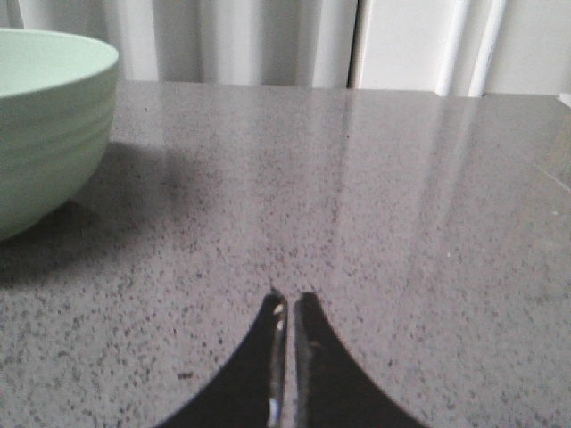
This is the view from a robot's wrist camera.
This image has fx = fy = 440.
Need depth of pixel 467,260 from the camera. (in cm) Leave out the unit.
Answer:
27.3
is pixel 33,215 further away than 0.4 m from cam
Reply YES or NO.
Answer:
NO
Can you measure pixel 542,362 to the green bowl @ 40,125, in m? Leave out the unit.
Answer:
0.259
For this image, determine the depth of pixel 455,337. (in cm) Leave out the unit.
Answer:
21.5
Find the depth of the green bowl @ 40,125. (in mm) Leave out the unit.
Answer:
206
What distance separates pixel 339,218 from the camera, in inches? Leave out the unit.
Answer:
12.2
